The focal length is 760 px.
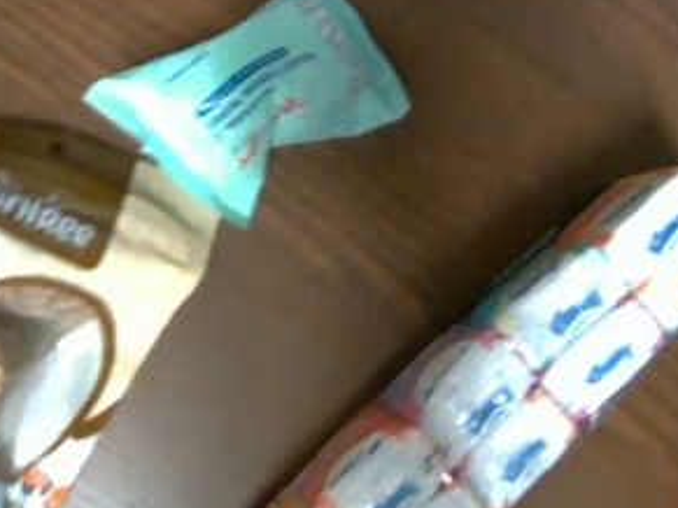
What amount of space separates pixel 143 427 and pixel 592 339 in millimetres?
205

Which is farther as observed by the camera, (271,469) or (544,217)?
(544,217)

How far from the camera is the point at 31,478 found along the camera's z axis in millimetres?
324

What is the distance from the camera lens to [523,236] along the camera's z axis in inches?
15.41

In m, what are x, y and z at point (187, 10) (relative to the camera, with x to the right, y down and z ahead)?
(-0.074, -0.117, 0.365)

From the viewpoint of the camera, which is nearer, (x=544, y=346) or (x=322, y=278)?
(x=544, y=346)

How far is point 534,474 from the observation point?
1.054ft

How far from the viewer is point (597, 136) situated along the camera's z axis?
0.40 meters

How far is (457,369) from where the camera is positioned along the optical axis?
0.32 meters

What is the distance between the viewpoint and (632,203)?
1.076ft

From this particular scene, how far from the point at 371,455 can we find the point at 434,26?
0.706 ft

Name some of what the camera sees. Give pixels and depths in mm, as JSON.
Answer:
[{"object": "teal packet", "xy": [250, 80], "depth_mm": 321}, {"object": "white-and-blue multipack", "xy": [495, 429], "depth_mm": 314}]

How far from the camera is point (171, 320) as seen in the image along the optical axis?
0.36 m

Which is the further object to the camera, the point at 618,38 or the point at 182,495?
the point at 618,38

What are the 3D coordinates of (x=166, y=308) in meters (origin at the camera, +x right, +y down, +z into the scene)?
(-0.079, 0.025, 0.343)

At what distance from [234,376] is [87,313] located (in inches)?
3.01

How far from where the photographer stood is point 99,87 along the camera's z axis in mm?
317

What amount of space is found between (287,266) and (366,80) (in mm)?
95
